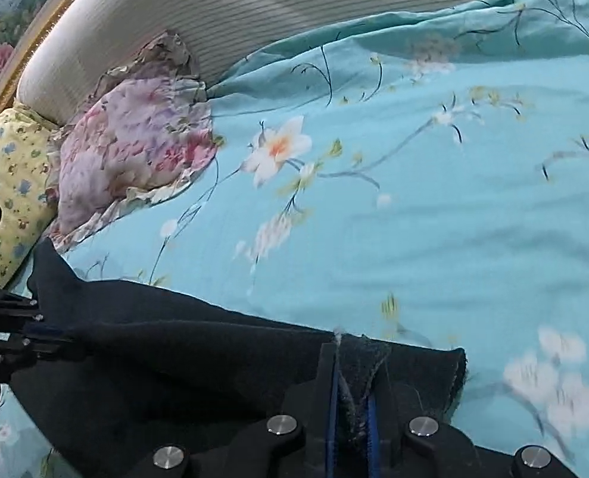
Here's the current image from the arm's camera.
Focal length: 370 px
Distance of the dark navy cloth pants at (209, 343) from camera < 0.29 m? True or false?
True.
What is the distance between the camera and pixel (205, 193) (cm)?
Looks like 46.9 cm.
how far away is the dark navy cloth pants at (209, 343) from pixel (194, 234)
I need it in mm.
My estimate is 269 mm.
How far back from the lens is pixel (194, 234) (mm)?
Pixel (194, 234) sits about 410 mm away.
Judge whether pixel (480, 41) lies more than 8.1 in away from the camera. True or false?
True.
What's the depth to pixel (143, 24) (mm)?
Maybe 511 mm.
